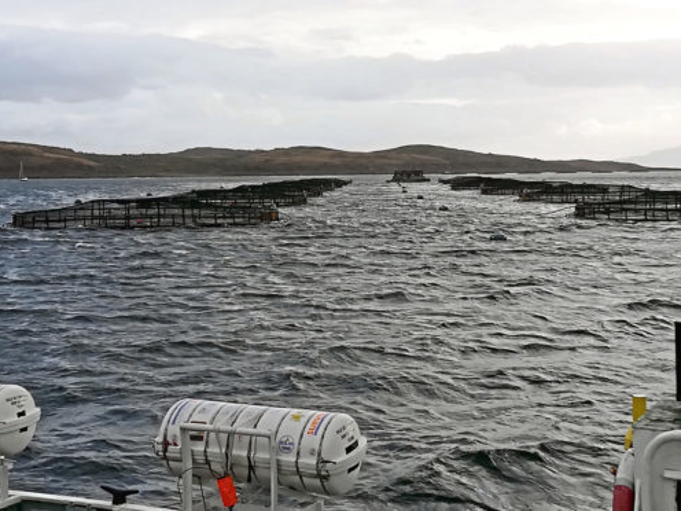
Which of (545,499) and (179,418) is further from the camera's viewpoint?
(545,499)

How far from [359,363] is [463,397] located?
279 inches

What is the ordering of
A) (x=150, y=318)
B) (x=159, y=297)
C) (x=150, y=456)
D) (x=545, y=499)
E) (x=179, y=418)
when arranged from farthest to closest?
(x=159, y=297)
(x=150, y=318)
(x=150, y=456)
(x=545, y=499)
(x=179, y=418)

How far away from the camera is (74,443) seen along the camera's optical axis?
90.0 feet

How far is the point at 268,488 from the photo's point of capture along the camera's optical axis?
11886 mm

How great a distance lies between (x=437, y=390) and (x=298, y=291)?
29643 millimetres

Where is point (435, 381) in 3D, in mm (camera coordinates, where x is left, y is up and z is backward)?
(-3781, -4979, -33529)

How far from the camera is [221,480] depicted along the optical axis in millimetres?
11002

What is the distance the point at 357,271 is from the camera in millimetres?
72738

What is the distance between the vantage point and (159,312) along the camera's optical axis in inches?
2117

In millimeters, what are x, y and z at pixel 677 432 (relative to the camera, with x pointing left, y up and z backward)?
(-3198, -1675, -7965)

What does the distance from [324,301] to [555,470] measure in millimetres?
33536

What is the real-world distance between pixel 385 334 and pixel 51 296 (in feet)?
103

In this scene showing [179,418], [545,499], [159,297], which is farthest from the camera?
[159,297]

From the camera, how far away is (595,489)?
21.9 meters

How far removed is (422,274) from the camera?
69.7 meters

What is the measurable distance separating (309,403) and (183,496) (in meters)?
19.1

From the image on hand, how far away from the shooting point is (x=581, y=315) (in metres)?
48.3

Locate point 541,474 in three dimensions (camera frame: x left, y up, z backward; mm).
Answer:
(-5572, -6068, -23363)

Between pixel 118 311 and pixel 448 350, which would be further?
pixel 118 311

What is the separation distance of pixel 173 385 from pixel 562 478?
1693 centimetres

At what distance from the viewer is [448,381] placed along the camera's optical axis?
33577 mm

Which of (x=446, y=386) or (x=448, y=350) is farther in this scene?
(x=448, y=350)
